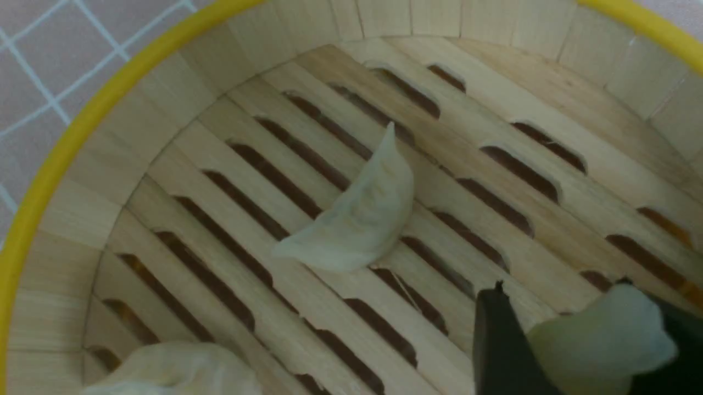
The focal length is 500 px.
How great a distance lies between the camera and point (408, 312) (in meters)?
0.161

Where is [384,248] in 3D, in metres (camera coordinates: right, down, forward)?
(0.007, 0.014, 0.163)

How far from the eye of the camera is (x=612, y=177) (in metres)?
0.167

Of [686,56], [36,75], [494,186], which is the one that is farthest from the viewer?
[36,75]

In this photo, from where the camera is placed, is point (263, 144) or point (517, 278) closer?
point (517, 278)

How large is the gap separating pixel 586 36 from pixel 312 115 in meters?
0.100

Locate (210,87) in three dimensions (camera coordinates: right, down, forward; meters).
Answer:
(-0.057, -0.045, 0.188)

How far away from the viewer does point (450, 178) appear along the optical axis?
174 mm

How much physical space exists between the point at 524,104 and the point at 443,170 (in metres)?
0.038

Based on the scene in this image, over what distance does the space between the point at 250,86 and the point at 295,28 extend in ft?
0.094

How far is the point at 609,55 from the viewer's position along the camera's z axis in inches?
6.55

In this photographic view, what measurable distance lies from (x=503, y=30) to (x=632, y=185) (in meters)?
0.071

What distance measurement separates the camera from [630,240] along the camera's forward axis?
0.162 m

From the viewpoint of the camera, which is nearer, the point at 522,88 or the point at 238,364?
the point at 238,364

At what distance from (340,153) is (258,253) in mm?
47

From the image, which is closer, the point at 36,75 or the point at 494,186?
the point at 494,186

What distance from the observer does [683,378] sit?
0.262ft

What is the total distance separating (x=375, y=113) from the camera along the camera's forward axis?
190 millimetres

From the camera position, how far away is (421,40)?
193mm

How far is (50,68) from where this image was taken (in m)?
0.250

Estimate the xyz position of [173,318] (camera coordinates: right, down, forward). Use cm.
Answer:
(-6.4, 3.8, 17.0)

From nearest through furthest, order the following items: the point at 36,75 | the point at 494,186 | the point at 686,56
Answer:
the point at 686,56 → the point at 494,186 → the point at 36,75
